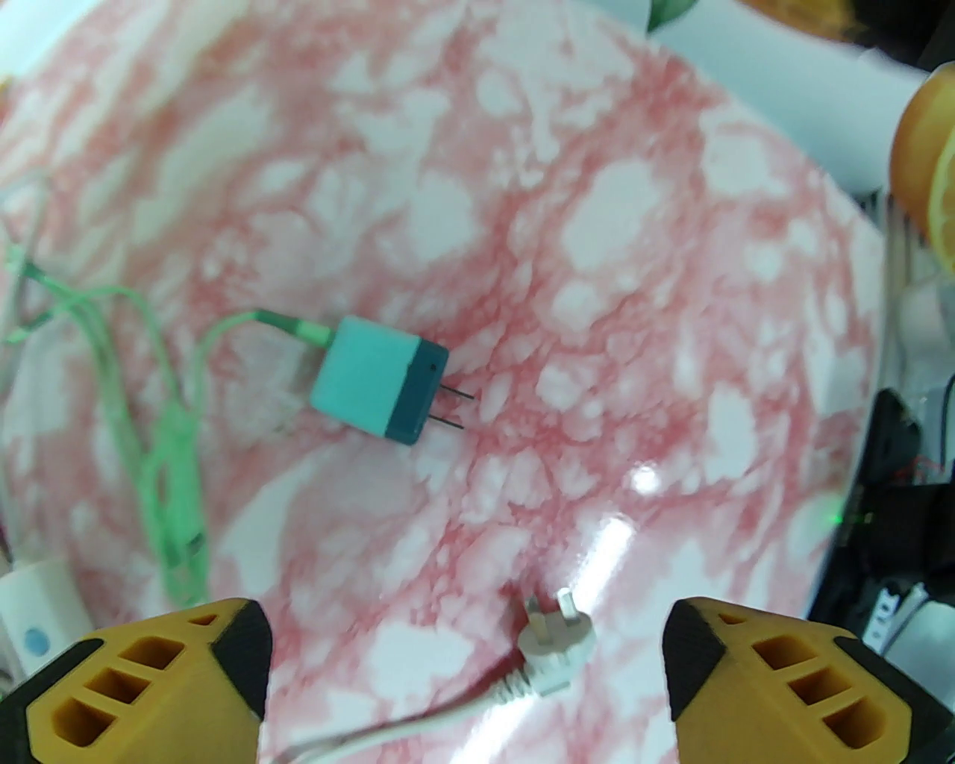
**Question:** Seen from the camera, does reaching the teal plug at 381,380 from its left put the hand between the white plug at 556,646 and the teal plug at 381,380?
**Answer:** no

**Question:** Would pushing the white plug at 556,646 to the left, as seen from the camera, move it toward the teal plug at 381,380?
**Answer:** yes

